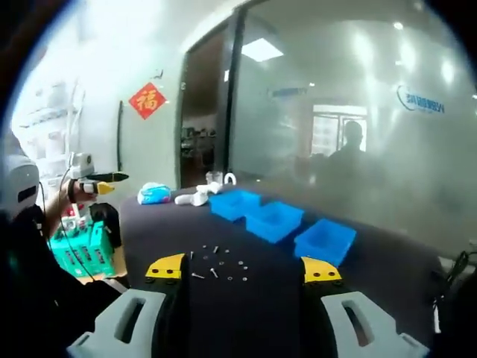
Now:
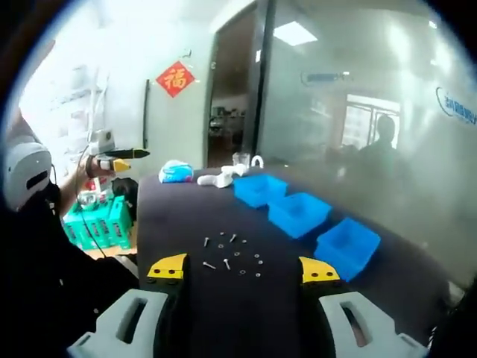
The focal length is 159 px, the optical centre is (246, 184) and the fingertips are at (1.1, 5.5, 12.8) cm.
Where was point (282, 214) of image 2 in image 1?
[259, 223]
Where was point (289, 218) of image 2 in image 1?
[266, 225]
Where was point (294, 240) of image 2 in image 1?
[272, 245]
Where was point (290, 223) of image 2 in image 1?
[267, 230]
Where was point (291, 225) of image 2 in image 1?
[268, 232]
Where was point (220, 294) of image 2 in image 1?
[212, 299]
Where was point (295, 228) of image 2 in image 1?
[273, 234]
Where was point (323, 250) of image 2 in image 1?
[302, 249]
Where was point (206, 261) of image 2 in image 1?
[195, 272]
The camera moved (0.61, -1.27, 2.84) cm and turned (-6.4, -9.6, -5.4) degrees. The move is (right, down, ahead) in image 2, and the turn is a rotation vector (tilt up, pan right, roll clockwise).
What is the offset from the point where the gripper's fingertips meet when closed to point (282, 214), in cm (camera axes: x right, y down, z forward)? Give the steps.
In image 1: (259, 223)
Lens distortion: small
With the camera's turn undone = (259, 223) rotated by (6.4, 9.6, 5.4) degrees = (283, 208)
Disparity in y = 208 - 214 = -6 px, too small to triangulate
Depth ~ 38.1 cm
Right of the camera ~ 8.7 cm
Down from the camera ~ 7.4 cm
From the fingertips = (right, down, depth) - fingertips = (8.7, 7.4, 38.1) - (1.1, 5.5, 12.8) = (7.6, 1.9, 25.3) cm
Between the fingers? no
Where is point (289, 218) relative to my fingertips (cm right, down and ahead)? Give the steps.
In image 1: (266, 225)
Lens distortion: small
With the camera's turn undone = (266, 225) rotated by (6.4, 9.6, 5.4) degrees = (290, 211)
Disparity in y = 211 - 218 = -7 px, too small to triangulate
Depth ~ 36.2 cm
Right of the camera ~ 10.1 cm
Down from the camera ~ 8.0 cm
From the fingertips = (right, down, depth) - fingertips = (10.1, 8.0, 36.2) - (1.1, 5.5, 12.8) = (9.0, 2.5, 23.4) cm
Between the fingers? no
